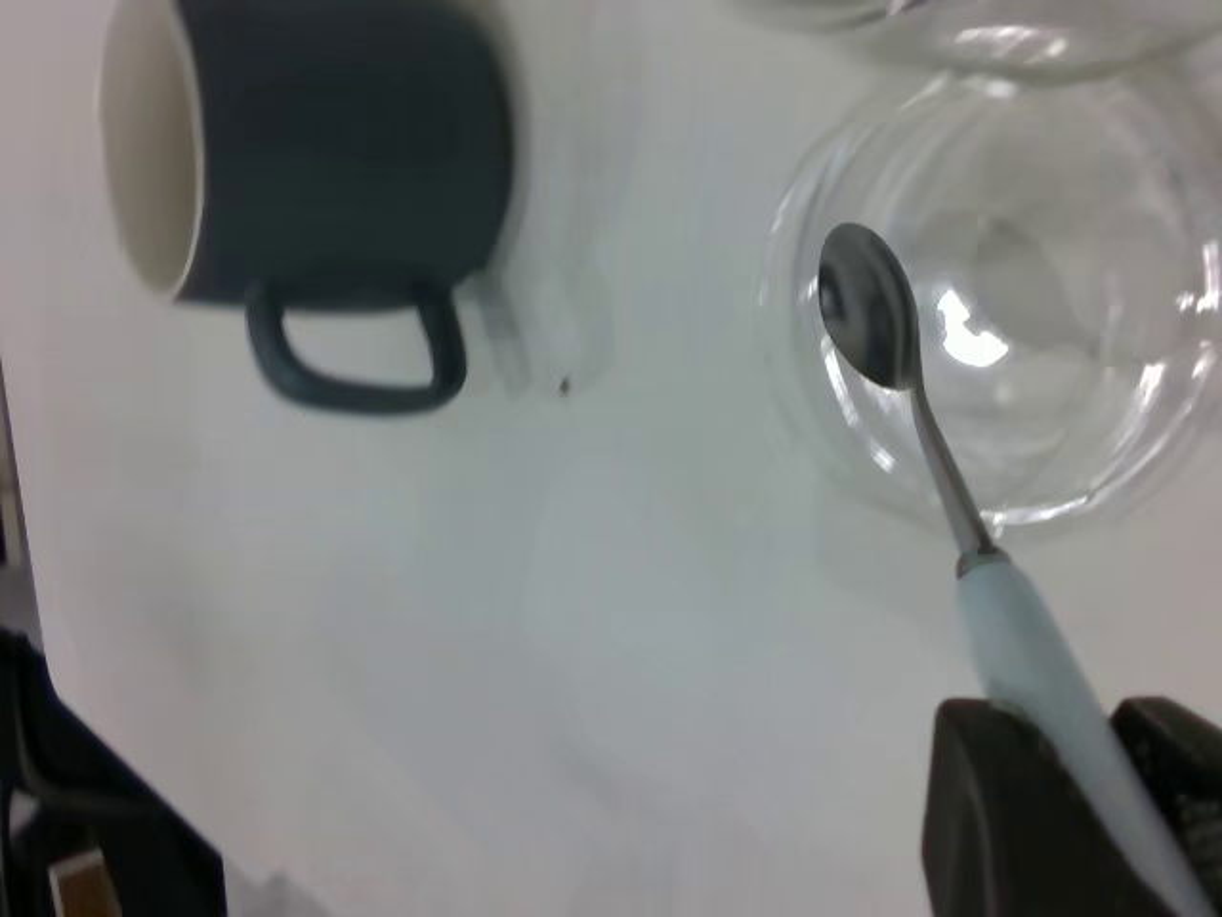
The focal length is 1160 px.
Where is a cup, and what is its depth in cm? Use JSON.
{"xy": [308, 153], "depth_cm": 28.2}
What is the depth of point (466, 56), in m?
0.32
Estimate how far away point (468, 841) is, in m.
0.41
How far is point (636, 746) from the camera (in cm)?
32.4
